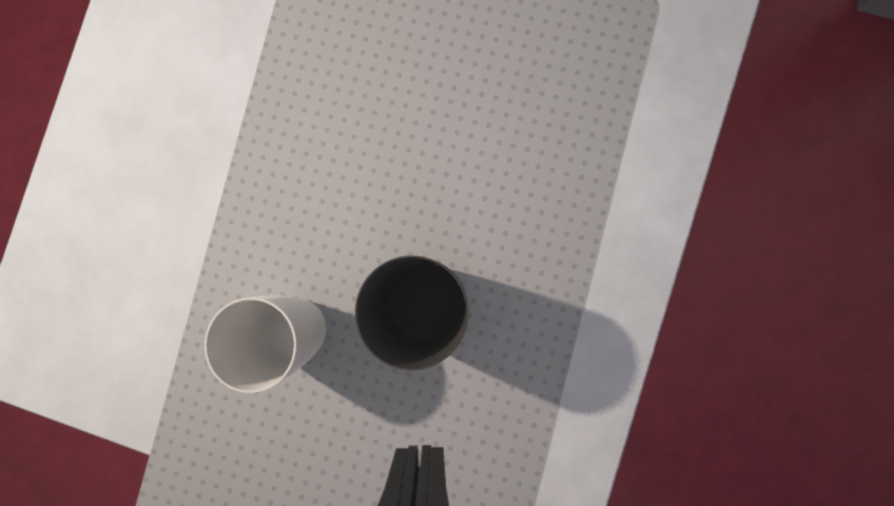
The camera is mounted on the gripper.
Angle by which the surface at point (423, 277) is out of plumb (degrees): 90
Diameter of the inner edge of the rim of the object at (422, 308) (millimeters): 61
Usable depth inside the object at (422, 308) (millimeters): 74
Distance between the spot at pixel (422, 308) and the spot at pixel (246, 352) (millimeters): 124
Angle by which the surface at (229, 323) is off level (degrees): 88
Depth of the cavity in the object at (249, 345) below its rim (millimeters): 64
